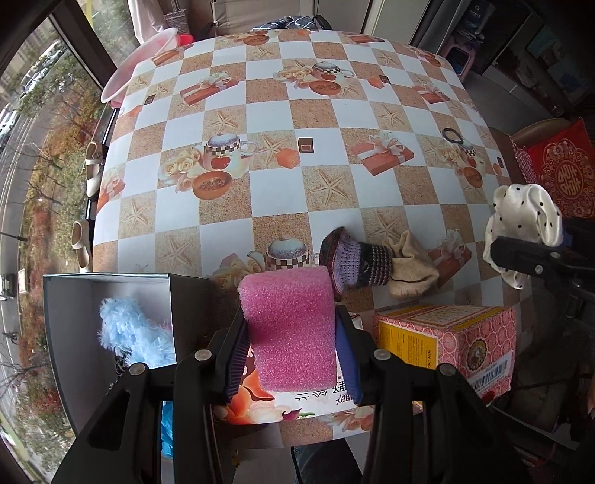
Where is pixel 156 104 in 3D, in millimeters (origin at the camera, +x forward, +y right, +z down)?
(283, -238, -261)

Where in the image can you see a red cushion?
[562,171]

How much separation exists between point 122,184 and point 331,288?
33.7cm

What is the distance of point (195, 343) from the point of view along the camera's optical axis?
0.181 m

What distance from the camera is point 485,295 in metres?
0.262

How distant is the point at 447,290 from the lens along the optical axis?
261 millimetres

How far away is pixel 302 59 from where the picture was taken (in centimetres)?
30.9

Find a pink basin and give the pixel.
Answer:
(138, 63)

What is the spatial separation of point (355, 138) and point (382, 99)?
0.119 meters

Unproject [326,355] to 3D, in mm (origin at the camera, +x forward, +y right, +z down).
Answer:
(108, 18, 52)

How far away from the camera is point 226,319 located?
0.246 metres

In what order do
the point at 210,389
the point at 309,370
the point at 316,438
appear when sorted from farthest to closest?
1. the point at 316,438
2. the point at 309,370
3. the point at 210,389

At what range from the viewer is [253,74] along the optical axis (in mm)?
299

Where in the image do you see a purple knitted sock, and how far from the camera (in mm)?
[353, 261], 217 mm

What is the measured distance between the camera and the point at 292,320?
0.102 metres

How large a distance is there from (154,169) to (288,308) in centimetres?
29.5

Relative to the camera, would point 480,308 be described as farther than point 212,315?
No

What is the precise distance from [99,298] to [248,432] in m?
0.272

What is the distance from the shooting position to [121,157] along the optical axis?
0.879 ft

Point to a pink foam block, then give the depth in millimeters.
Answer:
(288, 328), 103 millimeters

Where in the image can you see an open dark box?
(108, 298)

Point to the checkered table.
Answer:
[298, 112]

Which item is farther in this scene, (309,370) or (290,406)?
(290,406)
